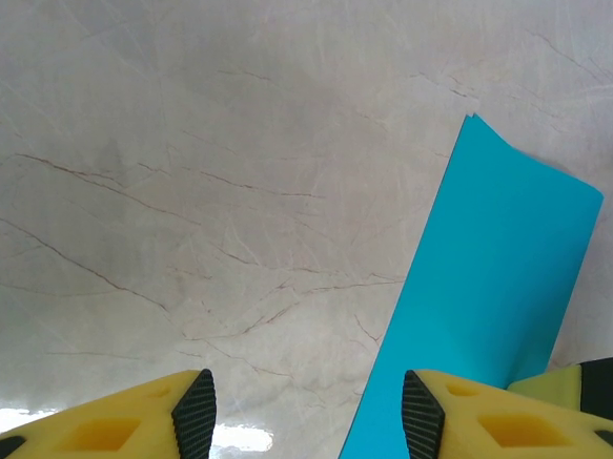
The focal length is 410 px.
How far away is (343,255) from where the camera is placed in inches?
6.01

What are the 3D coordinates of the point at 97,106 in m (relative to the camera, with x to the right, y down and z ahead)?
(-0.055, -0.033, 0.109)

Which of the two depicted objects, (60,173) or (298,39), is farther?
(298,39)

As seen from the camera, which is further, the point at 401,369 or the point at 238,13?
the point at 401,369

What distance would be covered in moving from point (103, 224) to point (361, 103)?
95 millimetres

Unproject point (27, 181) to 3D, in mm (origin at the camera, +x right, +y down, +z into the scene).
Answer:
(-70, -12, 103)

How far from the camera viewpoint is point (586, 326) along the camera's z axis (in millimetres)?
244

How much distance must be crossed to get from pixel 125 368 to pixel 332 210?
0.08 meters

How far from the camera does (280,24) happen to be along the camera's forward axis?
0.13m

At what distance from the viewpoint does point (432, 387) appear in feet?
0.25

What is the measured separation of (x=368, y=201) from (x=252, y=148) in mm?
49

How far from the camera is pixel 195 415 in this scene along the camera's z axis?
0.262 ft

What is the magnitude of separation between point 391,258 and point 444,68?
0.08 m

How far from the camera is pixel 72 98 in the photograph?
4.17 inches

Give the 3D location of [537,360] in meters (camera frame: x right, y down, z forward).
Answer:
(0.126, 0.072, 0.223)

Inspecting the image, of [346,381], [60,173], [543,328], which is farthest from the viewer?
[543,328]

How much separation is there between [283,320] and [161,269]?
4.6 centimetres

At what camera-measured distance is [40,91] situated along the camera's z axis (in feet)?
0.34

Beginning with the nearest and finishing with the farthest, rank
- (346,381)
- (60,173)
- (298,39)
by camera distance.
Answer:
1. (60,173)
2. (298,39)
3. (346,381)

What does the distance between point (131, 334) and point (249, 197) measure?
54mm

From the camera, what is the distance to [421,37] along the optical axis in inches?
6.33

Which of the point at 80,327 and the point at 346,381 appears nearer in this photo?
the point at 80,327

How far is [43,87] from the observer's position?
103 millimetres
